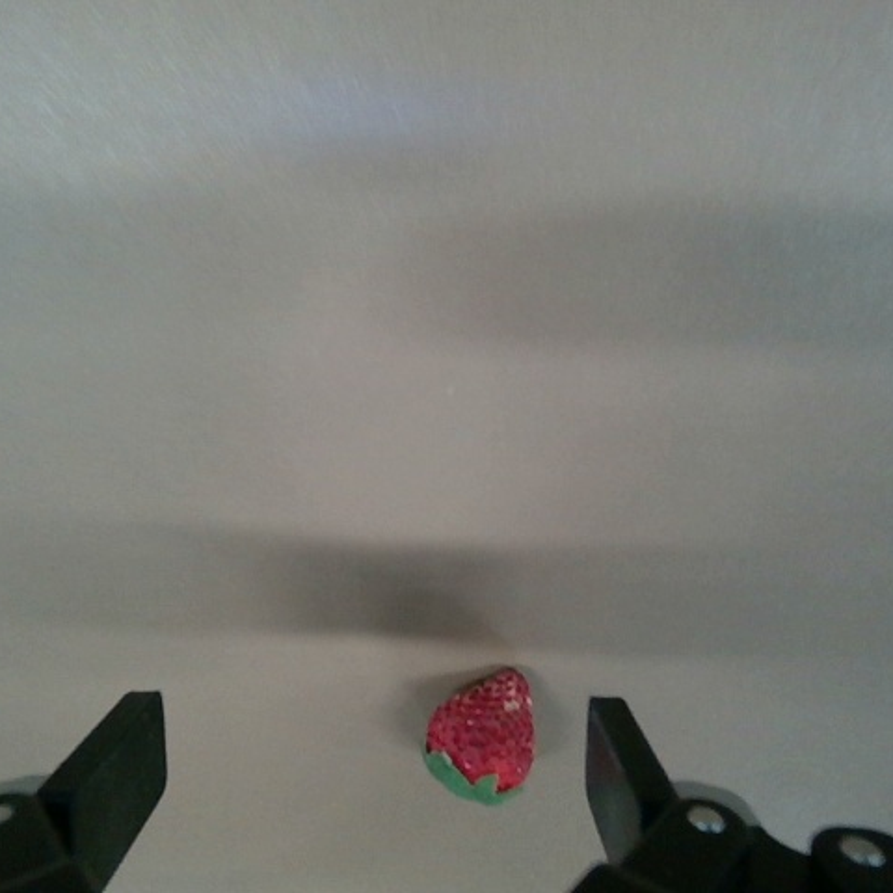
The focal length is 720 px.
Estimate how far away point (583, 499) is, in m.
0.193
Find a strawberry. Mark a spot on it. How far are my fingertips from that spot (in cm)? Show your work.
Where the fingertips would meet: at (383, 711), depth ≈ 16.4 cm
Strawberry: at (482, 735), depth ≈ 19.8 cm
Forward = object depth − fingertip depth = 19.8 − 16.4 = 3.4 cm
Right of the fingertips ≈ 2.5 cm
Down from the fingertips ≈ 1.9 cm
Total distance = √(forward² + right² + down²) = √(3.4² + 2.5² + 1.9²) = 4.6 cm
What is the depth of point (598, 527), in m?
0.196
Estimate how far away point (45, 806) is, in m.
0.110
